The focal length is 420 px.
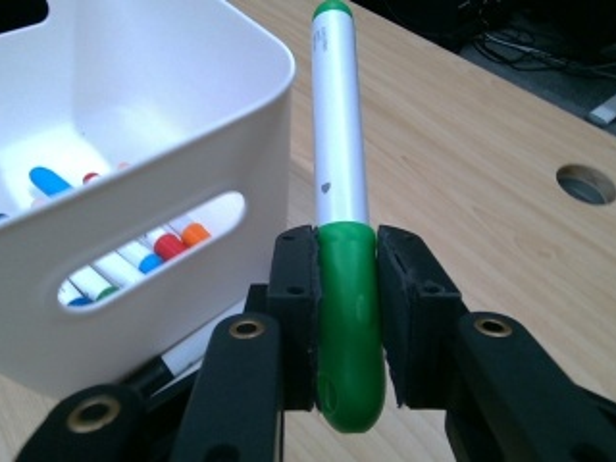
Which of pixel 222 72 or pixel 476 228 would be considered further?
pixel 476 228

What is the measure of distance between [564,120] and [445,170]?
0.510 ft

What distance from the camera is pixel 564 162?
1.213 feet

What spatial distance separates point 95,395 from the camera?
59mm

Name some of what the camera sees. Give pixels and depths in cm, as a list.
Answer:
- white bin (222,87): 25.6 cm
- green-and-white marker (339,164): 10.6 cm

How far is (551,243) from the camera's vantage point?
0.313 metres

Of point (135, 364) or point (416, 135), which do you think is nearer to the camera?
point (135, 364)

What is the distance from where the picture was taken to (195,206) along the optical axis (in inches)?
6.74

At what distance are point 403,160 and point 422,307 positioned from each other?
12.03 inches

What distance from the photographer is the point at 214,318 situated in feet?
0.830

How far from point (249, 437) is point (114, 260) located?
24.9 centimetres

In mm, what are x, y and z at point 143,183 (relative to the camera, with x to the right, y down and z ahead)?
(-57, -16, 144)

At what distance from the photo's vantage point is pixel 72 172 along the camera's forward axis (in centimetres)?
33.3

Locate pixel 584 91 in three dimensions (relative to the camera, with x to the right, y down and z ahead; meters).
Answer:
(1.087, -0.549, 1.624)

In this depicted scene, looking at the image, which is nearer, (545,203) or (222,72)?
(222,72)

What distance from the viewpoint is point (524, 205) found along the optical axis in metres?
0.336

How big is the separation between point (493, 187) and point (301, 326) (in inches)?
12.58

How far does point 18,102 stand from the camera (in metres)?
0.328
